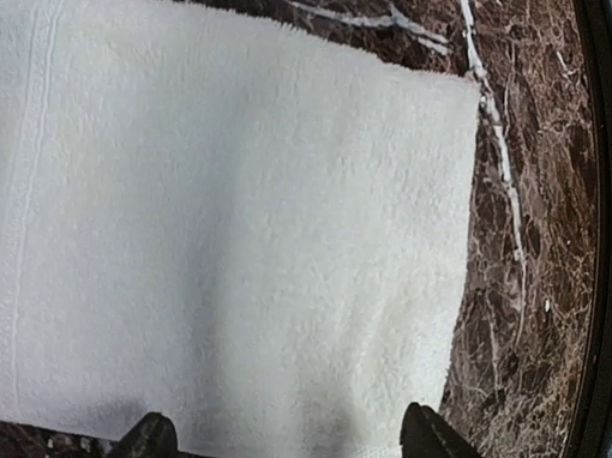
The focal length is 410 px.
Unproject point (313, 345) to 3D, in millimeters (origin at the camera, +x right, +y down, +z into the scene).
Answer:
(3, 35, 121)

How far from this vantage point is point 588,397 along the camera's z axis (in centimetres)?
17.9

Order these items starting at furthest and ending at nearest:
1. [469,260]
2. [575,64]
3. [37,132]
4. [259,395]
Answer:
[575,64], [469,260], [259,395], [37,132]

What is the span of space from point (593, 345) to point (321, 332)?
165 millimetres

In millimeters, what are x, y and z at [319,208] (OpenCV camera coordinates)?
(4, -6, 124)

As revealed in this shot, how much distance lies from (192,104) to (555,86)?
0.182 m

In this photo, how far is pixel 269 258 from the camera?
0.118 meters

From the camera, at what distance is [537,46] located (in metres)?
0.179

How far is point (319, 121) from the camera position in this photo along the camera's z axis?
0.410 ft

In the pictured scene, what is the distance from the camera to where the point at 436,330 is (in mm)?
138

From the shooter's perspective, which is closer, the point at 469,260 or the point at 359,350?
the point at 359,350

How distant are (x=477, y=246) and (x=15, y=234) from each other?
158mm

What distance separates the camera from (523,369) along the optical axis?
0.160m

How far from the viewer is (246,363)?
0.114 m

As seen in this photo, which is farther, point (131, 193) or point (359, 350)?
point (359, 350)

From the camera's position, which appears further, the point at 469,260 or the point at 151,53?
the point at 469,260

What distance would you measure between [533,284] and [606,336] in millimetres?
81

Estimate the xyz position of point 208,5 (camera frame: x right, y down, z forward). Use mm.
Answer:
(-33, -76, 123)

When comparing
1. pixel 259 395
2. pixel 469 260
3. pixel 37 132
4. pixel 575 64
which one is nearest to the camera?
pixel 37 132

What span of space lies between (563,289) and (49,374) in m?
0.210

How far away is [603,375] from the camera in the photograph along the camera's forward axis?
184mm

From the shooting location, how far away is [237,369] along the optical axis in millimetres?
113

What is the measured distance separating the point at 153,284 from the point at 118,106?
50mm
